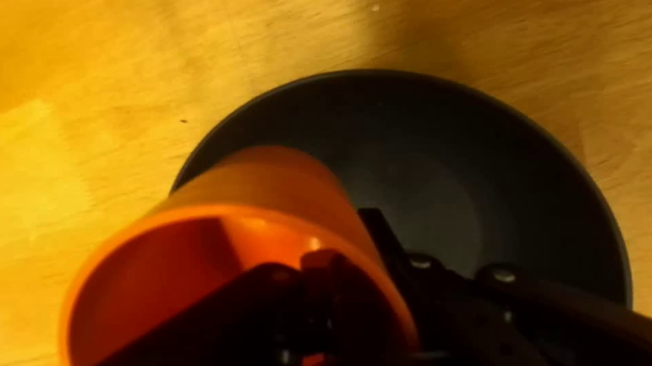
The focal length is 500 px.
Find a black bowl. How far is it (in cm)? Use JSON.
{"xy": [488, 198], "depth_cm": 21.9}
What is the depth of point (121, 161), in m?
0.294
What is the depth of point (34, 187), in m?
0.320
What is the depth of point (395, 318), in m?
0.101
